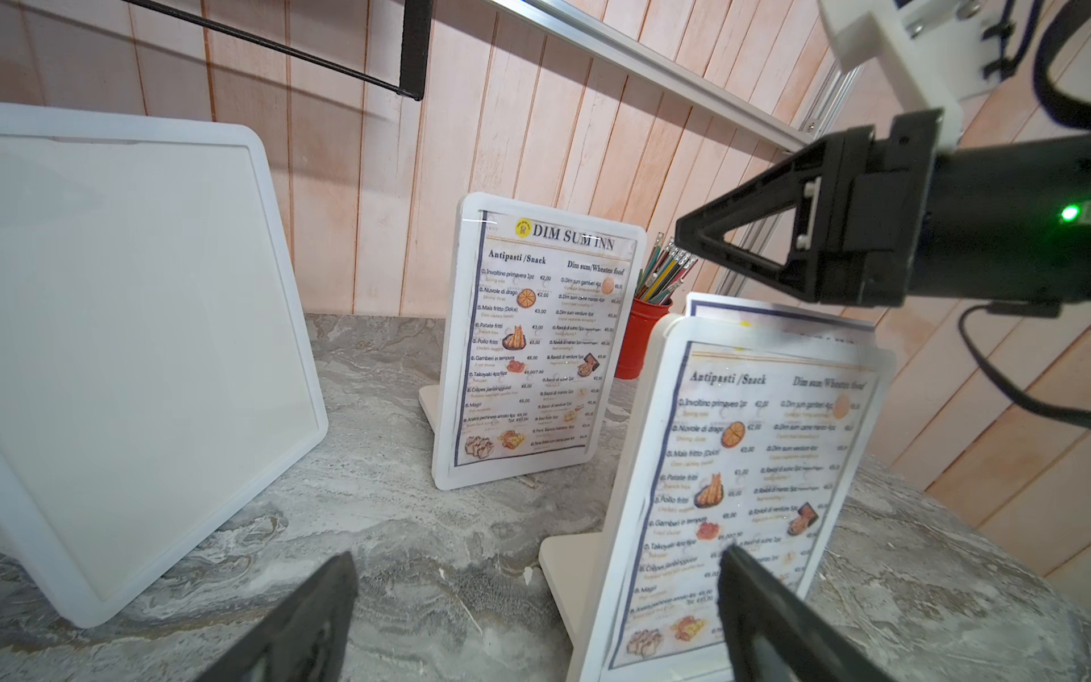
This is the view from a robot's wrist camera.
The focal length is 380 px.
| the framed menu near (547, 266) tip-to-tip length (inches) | 8.4 |
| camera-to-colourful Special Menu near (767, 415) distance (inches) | 7.6 |
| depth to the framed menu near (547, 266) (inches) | 10.9 |
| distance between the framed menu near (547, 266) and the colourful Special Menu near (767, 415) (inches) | 6.4 |
